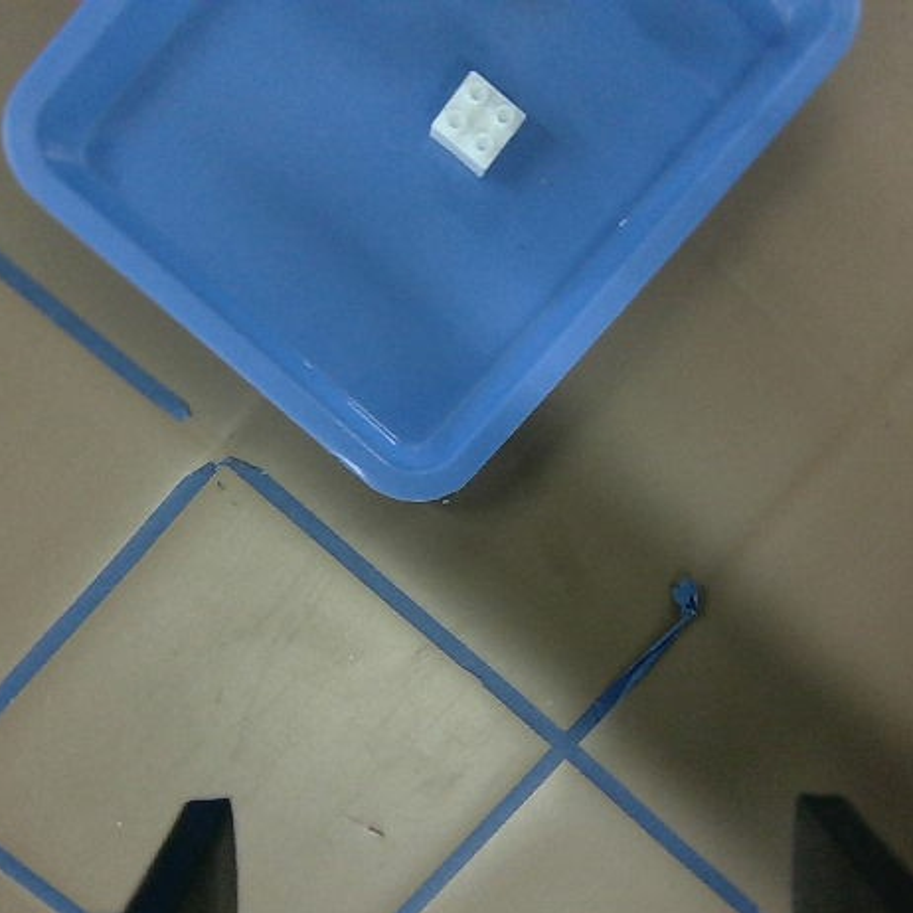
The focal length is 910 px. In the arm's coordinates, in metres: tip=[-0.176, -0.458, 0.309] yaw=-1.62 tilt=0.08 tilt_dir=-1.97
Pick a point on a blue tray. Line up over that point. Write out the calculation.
Blue tray: at (238, 149)
Going straight down, the gripper lands at: (428, 508)
Error right in the picture ≈ -0.090 m
Error up in the picture ≈ 0.178 m
Picture right, in the arm's axes = (cos(yaw), sin(yaw)) = (cos(-1.62), sin(-1.62)) = (-0.049, -0.999)
Picture up, in the arm's axes = (-sin(yaw), cos(yaw)) = (0.999, -0.049)
Move = error right · picture right + error up · picture up = -0.090 · (-0.049, -0.999) + 0.178 · (0.999, -0.049) = (0.182, 0.081) m
New position = tip + move = (-0.176, -0.458) + (0.182, 0.081) = (0.006, -0.377) m
Length of the move = √(0.182² + 0.081²) = 0.199 m
Lined up before moving (within 0.02 m)? 0.199 ≥ 0.02, so no
